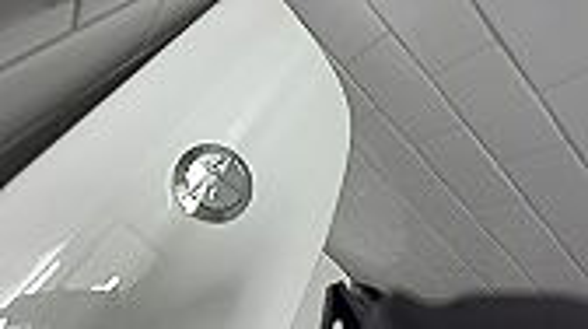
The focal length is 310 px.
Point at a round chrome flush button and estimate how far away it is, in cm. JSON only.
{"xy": [211, 176], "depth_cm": 22.4}
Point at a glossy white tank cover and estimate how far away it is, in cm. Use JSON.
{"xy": [141, 267], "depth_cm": 18.5}
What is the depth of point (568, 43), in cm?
29.1
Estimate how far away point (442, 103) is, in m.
0.383
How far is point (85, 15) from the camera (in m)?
0.168
